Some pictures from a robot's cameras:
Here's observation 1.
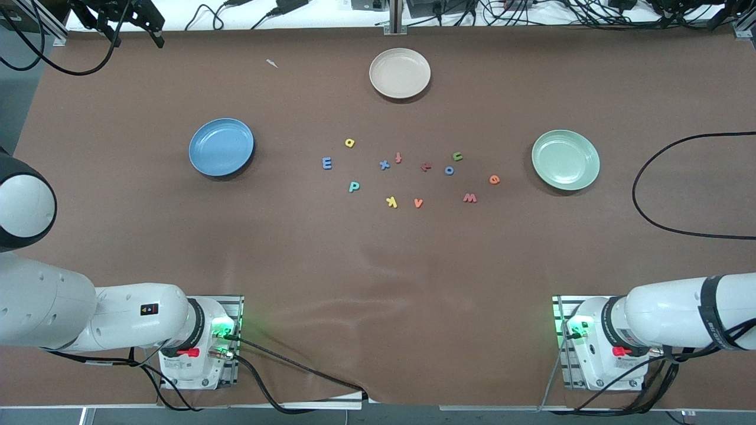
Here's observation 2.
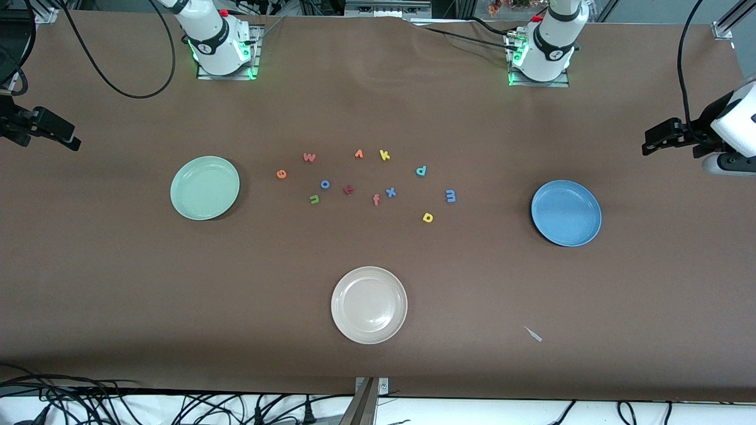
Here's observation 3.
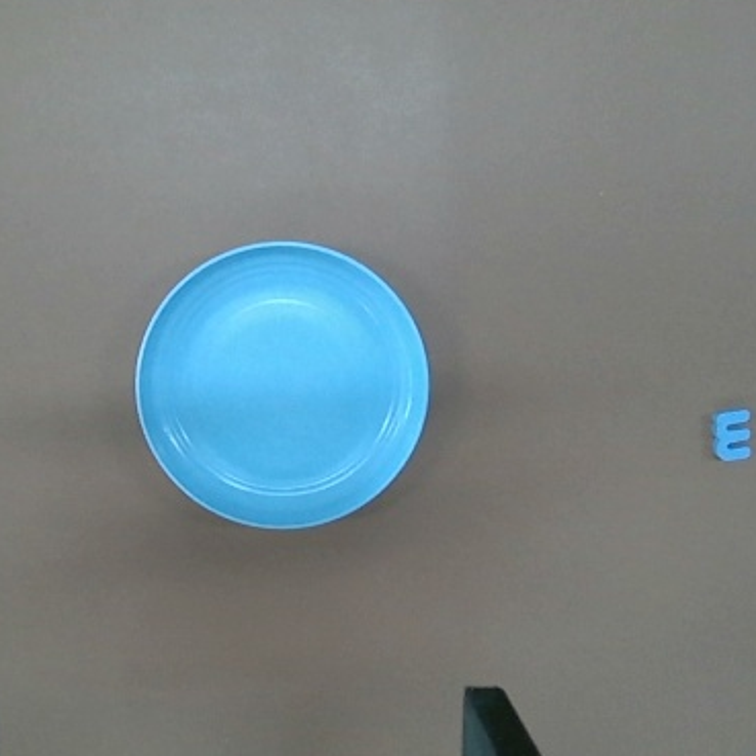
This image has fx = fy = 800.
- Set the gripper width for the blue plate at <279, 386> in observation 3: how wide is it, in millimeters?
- 198 mm
